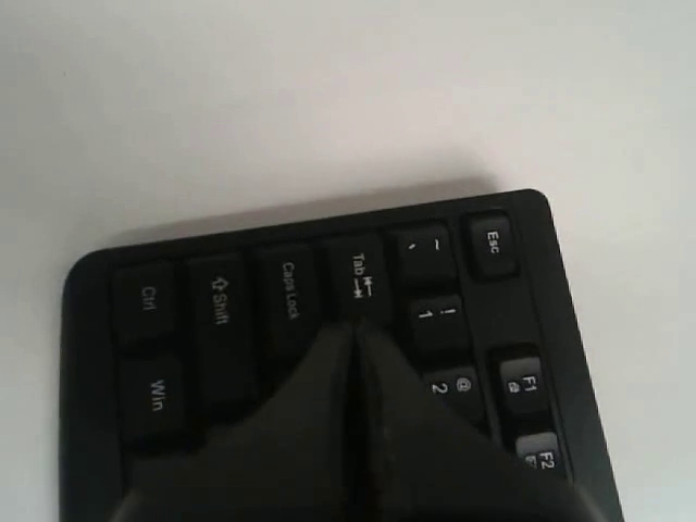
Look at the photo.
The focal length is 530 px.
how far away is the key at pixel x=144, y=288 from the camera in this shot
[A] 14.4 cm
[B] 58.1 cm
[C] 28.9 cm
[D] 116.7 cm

[A]

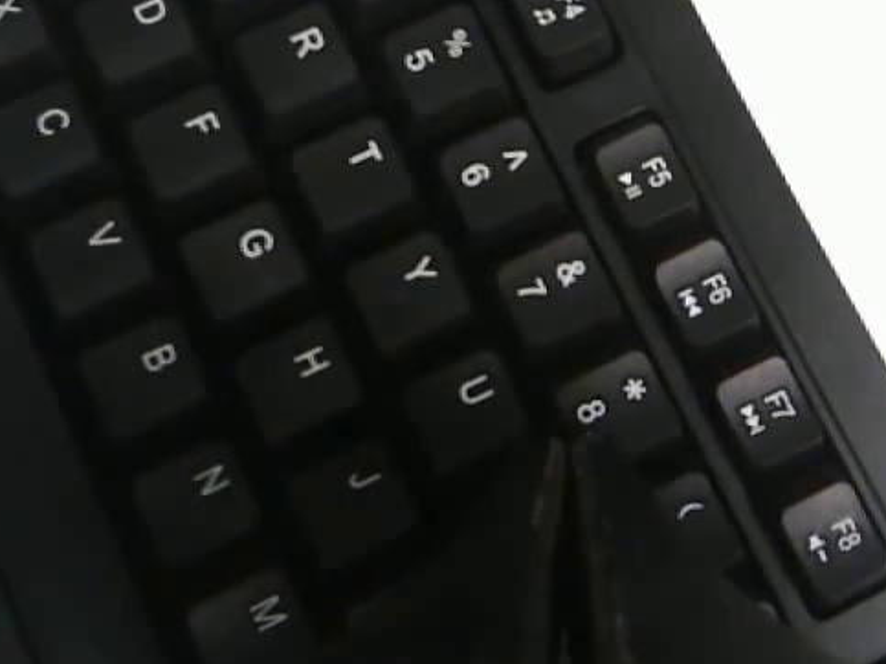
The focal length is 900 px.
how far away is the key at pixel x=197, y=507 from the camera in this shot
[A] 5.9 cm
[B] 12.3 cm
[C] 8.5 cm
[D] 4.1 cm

[B]

